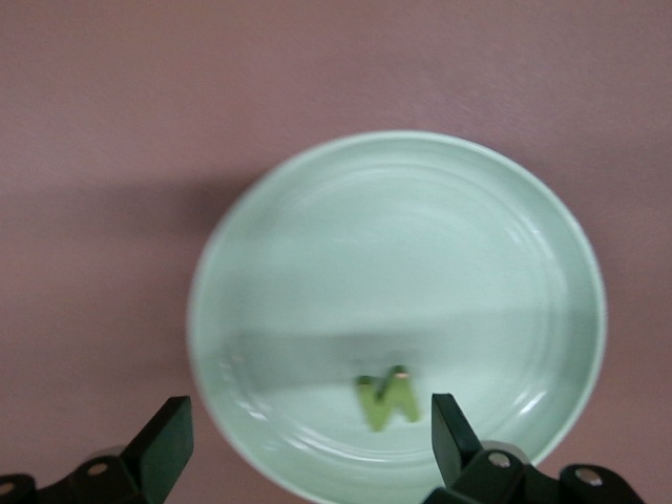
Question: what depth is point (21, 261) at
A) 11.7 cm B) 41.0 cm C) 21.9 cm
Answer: C

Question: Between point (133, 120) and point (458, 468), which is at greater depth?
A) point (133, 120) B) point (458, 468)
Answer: A

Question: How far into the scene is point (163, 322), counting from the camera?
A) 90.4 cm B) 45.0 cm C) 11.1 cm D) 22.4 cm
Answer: D

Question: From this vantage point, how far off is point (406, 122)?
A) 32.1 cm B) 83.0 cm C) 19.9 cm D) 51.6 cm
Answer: C

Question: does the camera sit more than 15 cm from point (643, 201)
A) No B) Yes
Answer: B

